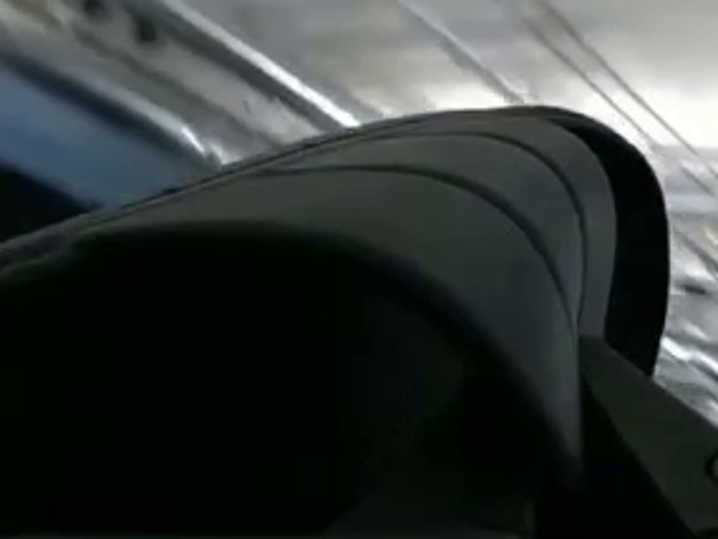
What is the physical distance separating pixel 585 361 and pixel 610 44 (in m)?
3.55

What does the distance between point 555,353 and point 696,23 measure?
10.739 ft

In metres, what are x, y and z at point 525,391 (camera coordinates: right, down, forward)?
(0.016, 0.012, 0.079)

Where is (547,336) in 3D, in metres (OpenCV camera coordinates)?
(0.021, 0.007, 0.089)

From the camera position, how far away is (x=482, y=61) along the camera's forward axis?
3916 millimetres

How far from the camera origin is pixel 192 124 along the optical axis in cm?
536.1

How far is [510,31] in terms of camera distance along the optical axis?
11.716ft

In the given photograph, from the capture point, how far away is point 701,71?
3.24 m

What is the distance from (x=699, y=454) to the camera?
0.222 feet

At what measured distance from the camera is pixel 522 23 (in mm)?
3454

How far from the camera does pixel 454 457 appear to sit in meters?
0.07

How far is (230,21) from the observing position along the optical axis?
4.34 meters

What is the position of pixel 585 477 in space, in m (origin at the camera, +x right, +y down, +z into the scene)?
(0.024, 0.022, 0.083)

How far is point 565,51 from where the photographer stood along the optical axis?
138.97 inches

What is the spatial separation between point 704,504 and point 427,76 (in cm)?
443.6
